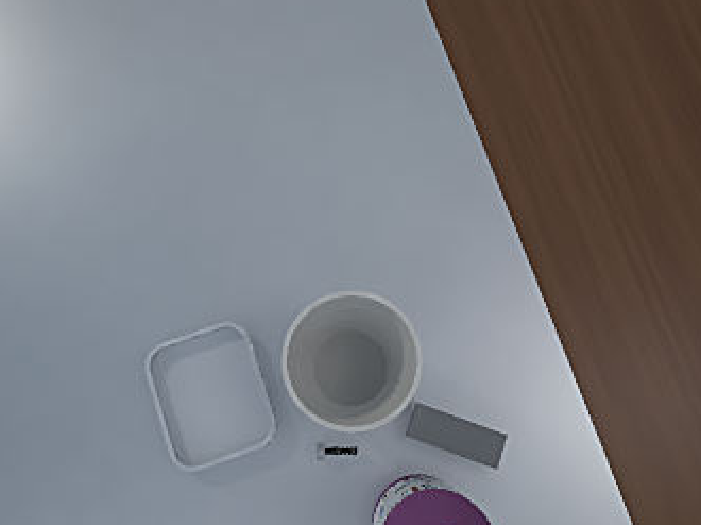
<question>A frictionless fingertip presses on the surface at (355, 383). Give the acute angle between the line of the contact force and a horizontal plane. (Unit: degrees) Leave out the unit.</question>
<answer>90</answer>
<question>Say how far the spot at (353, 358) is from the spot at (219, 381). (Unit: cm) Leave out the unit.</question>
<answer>9.2</answer>
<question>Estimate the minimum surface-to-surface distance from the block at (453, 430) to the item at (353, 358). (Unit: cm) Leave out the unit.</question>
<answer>1.9</answer>
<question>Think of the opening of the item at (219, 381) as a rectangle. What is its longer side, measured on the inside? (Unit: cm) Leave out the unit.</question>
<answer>8.1</answer>
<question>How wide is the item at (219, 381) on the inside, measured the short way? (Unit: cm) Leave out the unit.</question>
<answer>6.5</answer>
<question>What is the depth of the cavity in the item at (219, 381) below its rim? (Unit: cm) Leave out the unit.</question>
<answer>0.8</answer>
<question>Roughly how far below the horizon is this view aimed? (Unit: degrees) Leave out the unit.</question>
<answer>77</answer>
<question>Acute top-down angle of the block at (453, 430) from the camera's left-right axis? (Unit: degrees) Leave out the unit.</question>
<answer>20</answer>
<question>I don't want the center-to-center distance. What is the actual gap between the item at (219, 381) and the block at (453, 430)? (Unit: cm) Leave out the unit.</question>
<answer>8.6</answer>
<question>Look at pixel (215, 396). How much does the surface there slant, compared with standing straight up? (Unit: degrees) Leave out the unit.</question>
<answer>90</answer>
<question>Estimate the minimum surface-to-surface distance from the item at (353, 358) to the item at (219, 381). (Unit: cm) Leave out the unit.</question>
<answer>2.8</answer>
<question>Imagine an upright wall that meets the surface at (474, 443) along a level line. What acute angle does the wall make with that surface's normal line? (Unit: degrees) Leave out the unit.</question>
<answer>0</answer>
